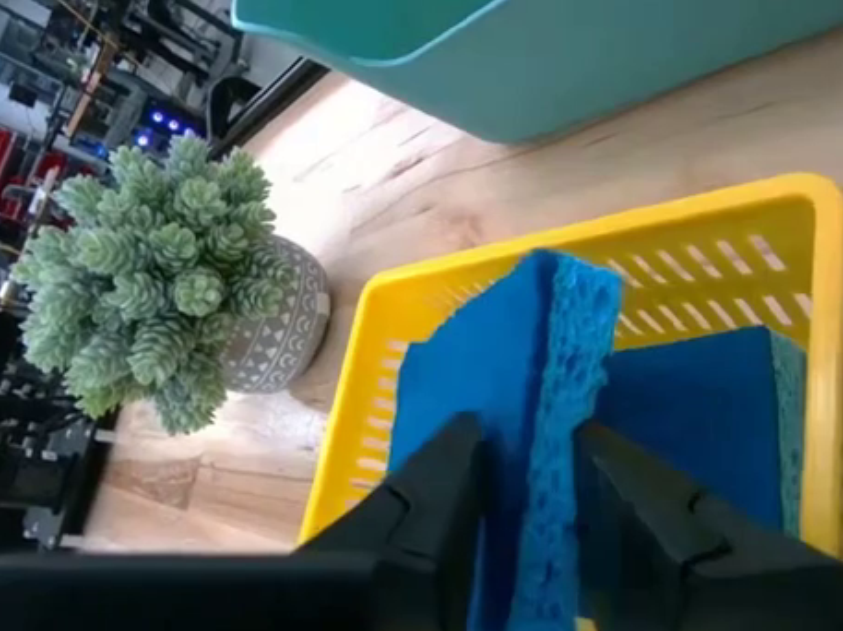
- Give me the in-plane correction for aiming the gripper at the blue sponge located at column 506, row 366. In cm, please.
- left: 0.4 centimetres / up: 1.5 centimetres
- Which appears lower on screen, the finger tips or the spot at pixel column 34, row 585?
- the spot at pixel column 34, row 585
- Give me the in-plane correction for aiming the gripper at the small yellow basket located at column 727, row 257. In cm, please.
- right: 4.7 centimetres / up: 2.5 centimetres
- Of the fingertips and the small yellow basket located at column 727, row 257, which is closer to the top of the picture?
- the small yellow basket located at column 727, row 257
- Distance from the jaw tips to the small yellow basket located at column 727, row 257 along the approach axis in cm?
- 3.3 centimetres
